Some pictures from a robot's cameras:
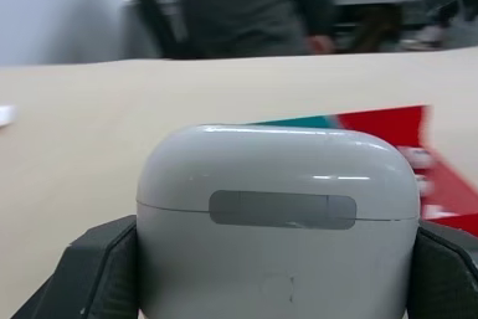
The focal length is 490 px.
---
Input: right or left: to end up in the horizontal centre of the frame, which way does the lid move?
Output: left
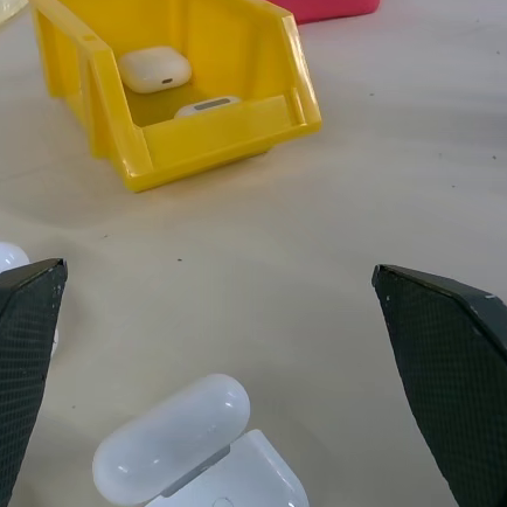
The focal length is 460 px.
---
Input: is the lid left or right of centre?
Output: left
